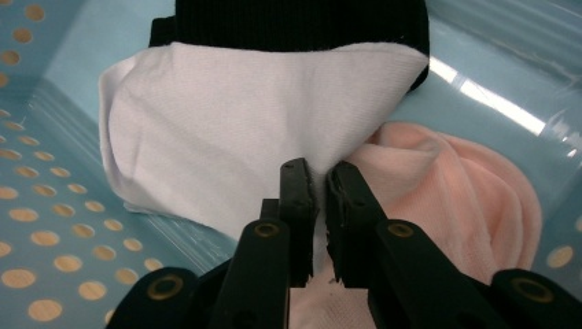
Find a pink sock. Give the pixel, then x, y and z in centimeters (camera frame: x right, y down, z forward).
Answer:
(446, 199), at (5.9, 1.3, 11.3)

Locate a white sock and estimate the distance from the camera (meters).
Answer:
[227,130], 0.108 meters

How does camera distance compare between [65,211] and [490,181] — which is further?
[65,211]

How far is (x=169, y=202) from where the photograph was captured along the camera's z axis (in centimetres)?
14.7

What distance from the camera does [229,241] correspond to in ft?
0.49

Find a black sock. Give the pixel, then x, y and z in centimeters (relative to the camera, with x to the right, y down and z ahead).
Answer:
(295, 23), at (0.2, -5.8, 12.3)

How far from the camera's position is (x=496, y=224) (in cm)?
11.2

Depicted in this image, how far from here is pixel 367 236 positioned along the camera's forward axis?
2.88 inches

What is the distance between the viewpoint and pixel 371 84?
3.37 inches

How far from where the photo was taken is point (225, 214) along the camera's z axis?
123mm

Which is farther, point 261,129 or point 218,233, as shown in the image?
point 218,233

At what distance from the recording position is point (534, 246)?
0.356 feet

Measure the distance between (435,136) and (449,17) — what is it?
0.184 feet

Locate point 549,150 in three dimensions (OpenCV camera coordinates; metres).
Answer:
(0.103, -0.006, 0.117)

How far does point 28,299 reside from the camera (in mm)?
93

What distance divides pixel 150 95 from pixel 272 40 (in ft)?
0.20

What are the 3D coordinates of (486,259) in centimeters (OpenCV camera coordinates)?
(6.0, 2.9, 9.0)

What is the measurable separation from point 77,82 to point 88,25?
0.04 meters

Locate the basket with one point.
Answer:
(41,206)

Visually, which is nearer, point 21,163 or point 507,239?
point 507,239

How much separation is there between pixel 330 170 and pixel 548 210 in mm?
93
